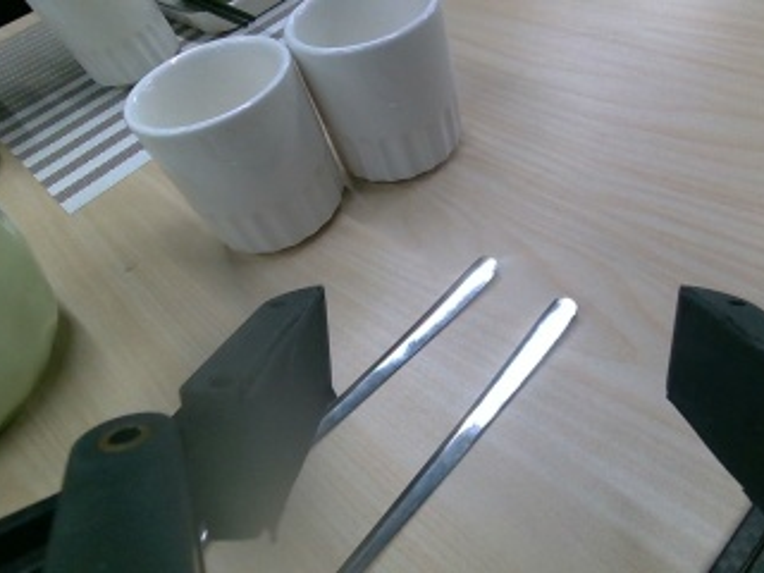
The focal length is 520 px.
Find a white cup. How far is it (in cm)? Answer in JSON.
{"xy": [223, 120], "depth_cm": 17.2}
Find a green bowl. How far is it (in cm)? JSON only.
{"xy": [3, 304], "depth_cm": 17.3}
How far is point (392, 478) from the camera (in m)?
0.16
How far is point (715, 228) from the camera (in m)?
0.19
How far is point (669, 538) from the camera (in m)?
0.14
